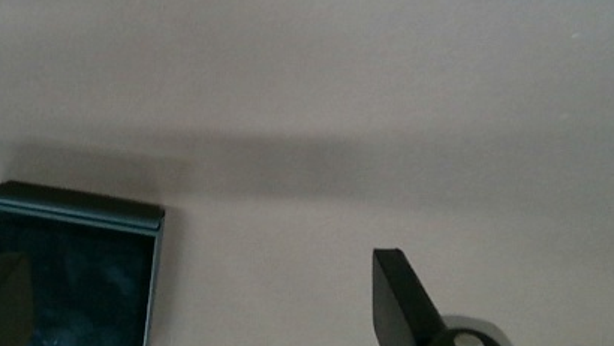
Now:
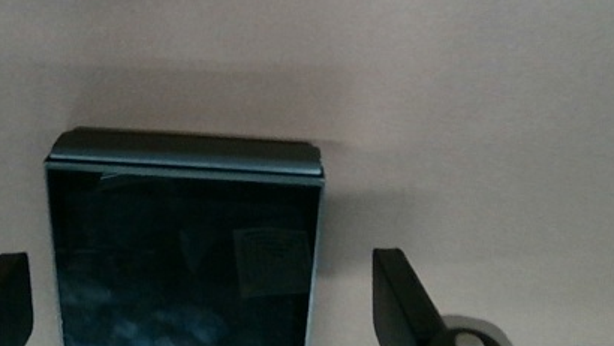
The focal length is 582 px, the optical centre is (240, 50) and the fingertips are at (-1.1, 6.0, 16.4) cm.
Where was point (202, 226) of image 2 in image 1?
[80, 254]
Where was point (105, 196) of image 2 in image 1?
[20, 229]
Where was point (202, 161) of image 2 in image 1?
[86, 212]
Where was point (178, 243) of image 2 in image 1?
[64, 264]
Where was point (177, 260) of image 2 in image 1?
[62, 275]
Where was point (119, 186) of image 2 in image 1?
[29, 223]
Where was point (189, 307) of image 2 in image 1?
[68, 309]
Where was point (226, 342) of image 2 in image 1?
[91, 335]
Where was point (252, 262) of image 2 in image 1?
[111, 282]
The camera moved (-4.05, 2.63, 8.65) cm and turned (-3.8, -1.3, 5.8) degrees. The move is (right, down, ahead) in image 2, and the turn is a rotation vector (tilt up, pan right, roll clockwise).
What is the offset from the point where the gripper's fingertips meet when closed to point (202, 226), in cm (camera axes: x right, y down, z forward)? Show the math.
Match in image 1: (80, 254)
Lens distortion: small
Without the rotation = (80, 254) rotated by (3.8, 1.3, -5.8) degrees = (116, 225)
Parallax in x = 116 − 202 = -86 px
Pixels from centre = 116 − 240 = -124 px
Depth = (focal length × move right − pixels from centre × move ahead) / parallax = (582 × (-4.05) − (-124) × 8.65) / (-86) = (-2357.1 − (-1072.6)) / (-86) = -1284.5 / (-86) = 14.9 cm
Right of the camera = (x − centre x) × depth / focal length = (202 − 240) × 14.9 / 582 = -1.0 cm
Down from the camera = (y − centre y) × depth / focal length = (226 − 50) × 14.9 / 582 = 4.5 cm
From the fingertips = (right, down, depth) − fingertips = (-1.0, 4.5, 14.9) − (-1.1, 6.0, 16.4) = (0.1, -1.5, -1.5) cm
Between the fingers? maybe
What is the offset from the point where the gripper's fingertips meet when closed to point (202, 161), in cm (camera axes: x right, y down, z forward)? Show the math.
Match in image 1: (86, 212)
Lens distortion: small
Without the rotation = (86, 212) rotated by (3.8, 1.3, -5.8) degrees = (117, 184)
Parallax in x = 117 − 202 = -85 px
Pixels from centre = 117 − 240 = -123 px
Depth = (focal length × move right − pixels from centre × move ahead) / parallax = (582 × (-4.05) − (-123) × 8.65) / (-85) = (-2357.1 − (-1063.95)) / (-85) = -1293.15 / (-85) = 15.2 cm
Right of the camera = (x − centre x) × depth / focal length = (202 − 240) × 15.2 / 582 = -1.0 cm
Down from the camera = (y − centre y) × depth / focal length = (161 − 50) × 15.2 / 582 = 2.9 cm
From the fingertips = (right, down, depth) − fingertips = (-1.0, 2.9, 15.2) − (-1.1, 6.0, 16.4) = (0.1, -3.1, -1.2) cm
Between the fingers? no
